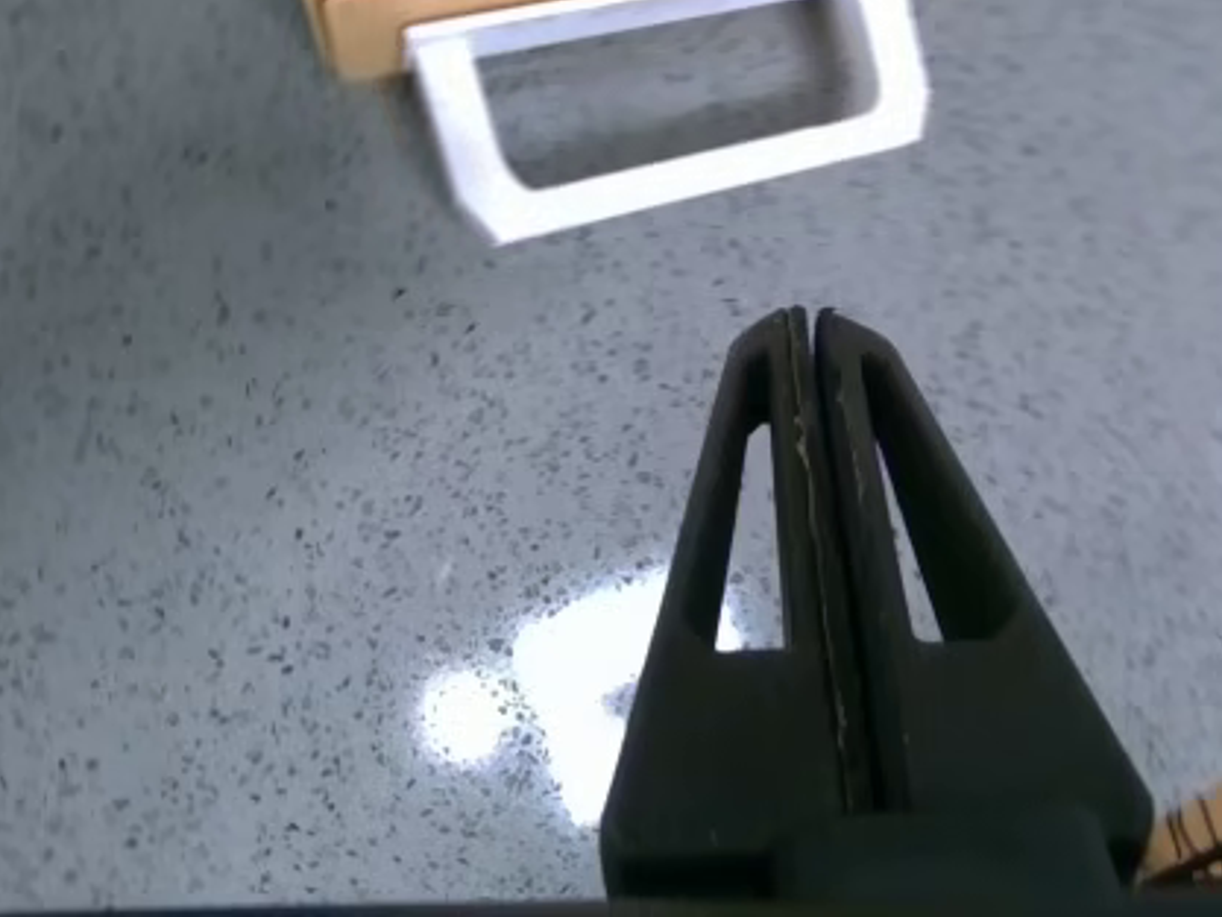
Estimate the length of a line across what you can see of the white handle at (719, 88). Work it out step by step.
True size ≈ 14.6 cm
Endpoints: (436, 138), (918, 53)
Size in pixels = sqrt((918 - 436)^2 + (138 - 53)^2) = 489 px
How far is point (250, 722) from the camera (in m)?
0.27
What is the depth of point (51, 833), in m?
0.26
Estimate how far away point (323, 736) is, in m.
0.28
